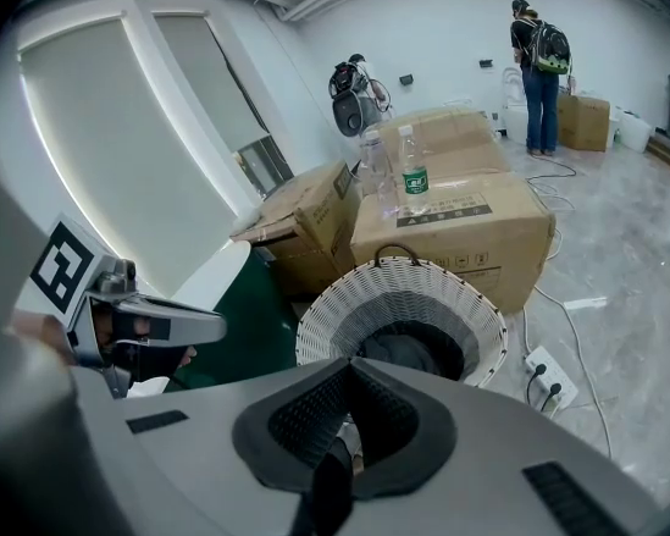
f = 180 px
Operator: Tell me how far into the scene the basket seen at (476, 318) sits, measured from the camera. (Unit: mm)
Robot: 315 mm
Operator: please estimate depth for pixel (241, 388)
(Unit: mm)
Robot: 62 mm
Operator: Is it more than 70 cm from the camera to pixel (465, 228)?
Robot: no
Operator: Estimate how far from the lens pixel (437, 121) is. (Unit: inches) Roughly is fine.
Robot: 21 in
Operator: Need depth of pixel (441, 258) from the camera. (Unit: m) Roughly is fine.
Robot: 0.43 m
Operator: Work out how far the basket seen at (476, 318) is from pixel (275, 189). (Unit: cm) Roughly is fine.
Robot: 198 cm
